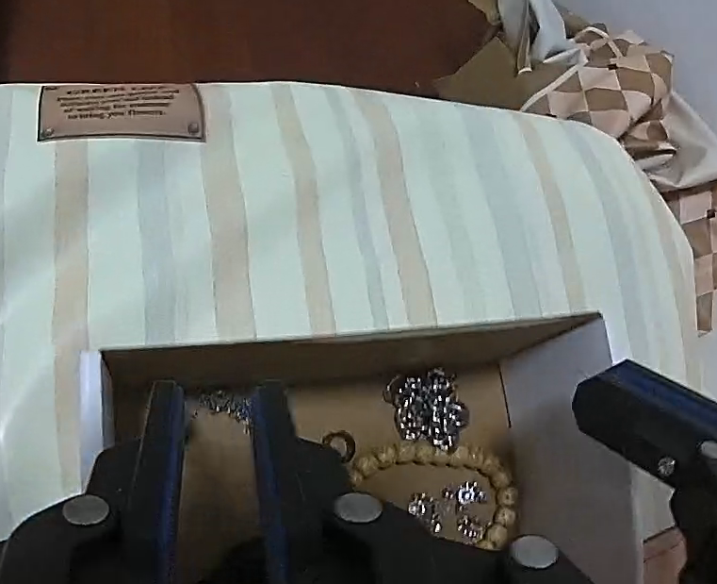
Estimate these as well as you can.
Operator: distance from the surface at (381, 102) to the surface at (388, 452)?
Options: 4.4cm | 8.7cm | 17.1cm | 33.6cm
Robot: 17.1cm
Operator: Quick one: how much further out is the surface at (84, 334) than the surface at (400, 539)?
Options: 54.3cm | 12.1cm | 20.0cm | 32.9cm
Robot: 12.1cm
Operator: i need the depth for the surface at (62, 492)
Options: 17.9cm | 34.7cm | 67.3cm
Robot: 17.9cm
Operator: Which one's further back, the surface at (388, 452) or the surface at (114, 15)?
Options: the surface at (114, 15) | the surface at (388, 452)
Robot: the surface at (114, 15)
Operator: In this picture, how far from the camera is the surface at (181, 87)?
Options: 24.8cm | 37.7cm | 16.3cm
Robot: 24.8cm
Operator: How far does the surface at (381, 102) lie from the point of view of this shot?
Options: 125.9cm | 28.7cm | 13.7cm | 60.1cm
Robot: 28.7cm
